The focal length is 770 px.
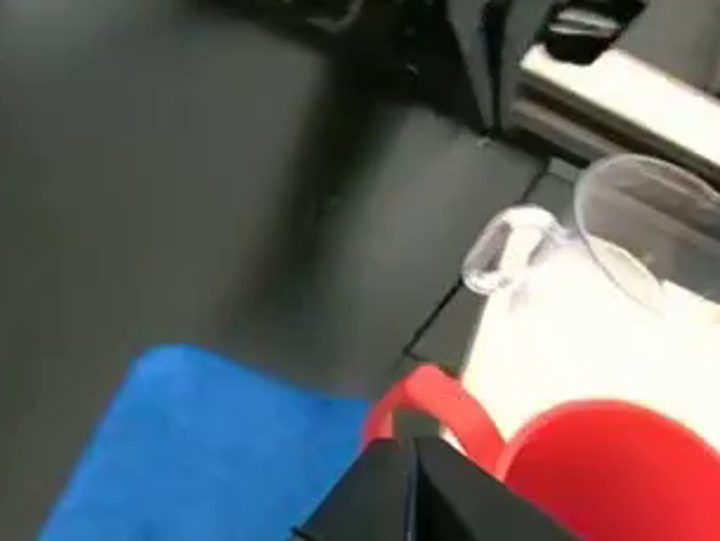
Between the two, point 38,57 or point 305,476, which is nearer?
point 305,476

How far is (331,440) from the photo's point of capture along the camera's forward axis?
427 mm

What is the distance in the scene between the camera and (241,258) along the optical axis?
0.495m

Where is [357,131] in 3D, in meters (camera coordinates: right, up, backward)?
(-0.003, 0.104, -0.592)

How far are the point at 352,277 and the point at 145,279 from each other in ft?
0.443

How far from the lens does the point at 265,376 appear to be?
0.451 m

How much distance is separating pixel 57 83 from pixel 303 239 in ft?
0.659

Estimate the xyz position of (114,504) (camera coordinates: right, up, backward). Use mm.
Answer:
(-126, -120, -380)

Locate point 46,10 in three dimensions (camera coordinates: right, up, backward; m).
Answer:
(-0.229, 0.188, -0.565)

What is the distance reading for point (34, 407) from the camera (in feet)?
1.314

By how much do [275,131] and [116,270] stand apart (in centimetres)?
16.8

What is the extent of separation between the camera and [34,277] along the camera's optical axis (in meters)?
0.444

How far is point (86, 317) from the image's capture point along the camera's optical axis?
1.440ft

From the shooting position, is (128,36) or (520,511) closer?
(520,511)

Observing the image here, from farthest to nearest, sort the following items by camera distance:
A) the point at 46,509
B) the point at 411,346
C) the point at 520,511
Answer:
the point at 411,346 → the point at 46,509 → the point at 520,511

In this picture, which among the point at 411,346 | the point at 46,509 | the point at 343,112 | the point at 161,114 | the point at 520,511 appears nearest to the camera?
the point at 520,511

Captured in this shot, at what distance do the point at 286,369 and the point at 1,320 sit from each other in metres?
0.165

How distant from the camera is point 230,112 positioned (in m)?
0.564

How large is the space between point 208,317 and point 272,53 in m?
0.247

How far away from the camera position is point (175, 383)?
42.6cm

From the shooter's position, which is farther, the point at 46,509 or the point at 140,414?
the point at 140,414

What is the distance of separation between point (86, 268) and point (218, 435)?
0.133m

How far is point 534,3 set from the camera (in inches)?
15.32
